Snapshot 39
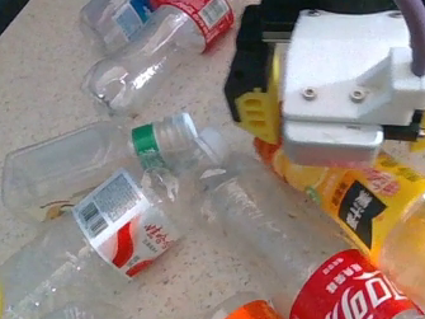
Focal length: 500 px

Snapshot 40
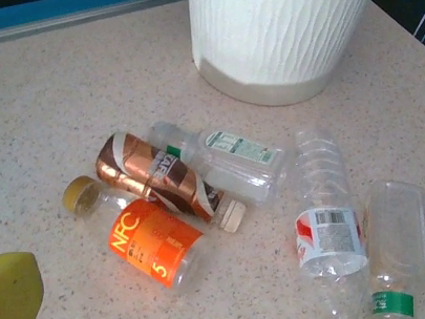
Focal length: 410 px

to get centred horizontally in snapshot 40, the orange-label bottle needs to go right.
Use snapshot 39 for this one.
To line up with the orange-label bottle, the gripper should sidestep right.
